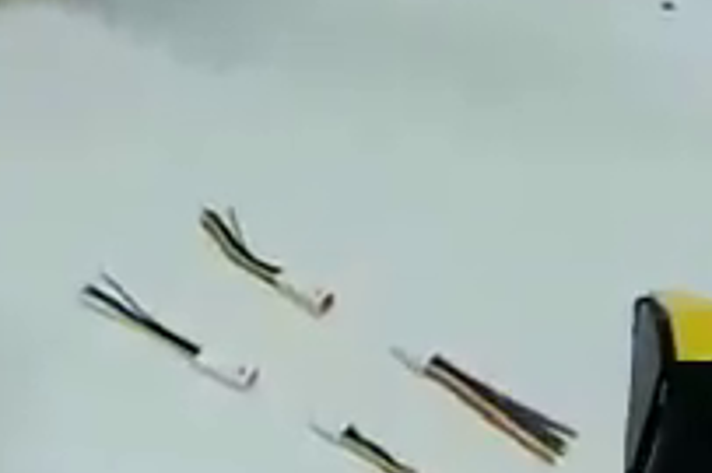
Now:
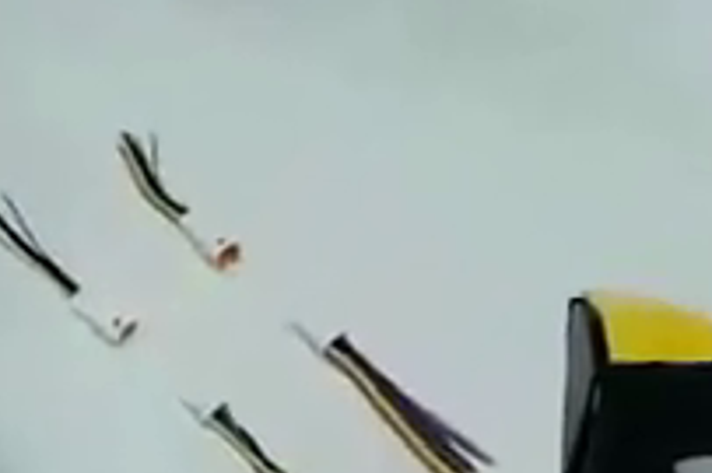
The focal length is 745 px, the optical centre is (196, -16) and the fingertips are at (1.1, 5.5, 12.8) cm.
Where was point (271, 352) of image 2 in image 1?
[380, 376]
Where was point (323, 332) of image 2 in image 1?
[420, 354]
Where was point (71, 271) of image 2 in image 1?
[188, 335]
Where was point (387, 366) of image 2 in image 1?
[478, 374]
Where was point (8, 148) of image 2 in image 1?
[99, 231]
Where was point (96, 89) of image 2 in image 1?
[160, 169]
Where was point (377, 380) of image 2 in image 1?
[474, 386]
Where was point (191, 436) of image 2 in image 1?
[324, 453]
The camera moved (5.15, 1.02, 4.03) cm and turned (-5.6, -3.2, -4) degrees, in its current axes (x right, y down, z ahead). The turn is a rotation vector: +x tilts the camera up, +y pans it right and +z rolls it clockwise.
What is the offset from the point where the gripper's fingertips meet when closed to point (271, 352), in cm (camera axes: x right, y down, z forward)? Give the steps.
Match in image 1: (380, 376)
Lens distortion: too large to triangulate
Estimated depth ≈ 22.7 cm
Right of the camera ≈ 2.5 cm
Down from the camera ≈ 12.4 cm
From the fingertips = (right, down, depth) - fingertips = (2.5, 12.4, 22.7) - (1.1, 5.5, 12.8) = (1.4, 6.9, 9.9) cm
If I closed now, would that point be between the fingertips? no
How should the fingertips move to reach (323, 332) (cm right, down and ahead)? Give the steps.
Match in image 1: (420, 354)
Lens distortion: too large to triangulate
Estimated depth ≈ 23.1 cm
Right of the camera ≈ 4.3 cm
Down from the camera ≈ 11.9 cm
From the fingertips = (right, down, depth) - fingertips = (4.3, 11.9, 23.1) - (1.1, 5.5, 12.8) = (3.2, 6.4, 10.3) cm
If I closed now, would that point be between the fingertips? no
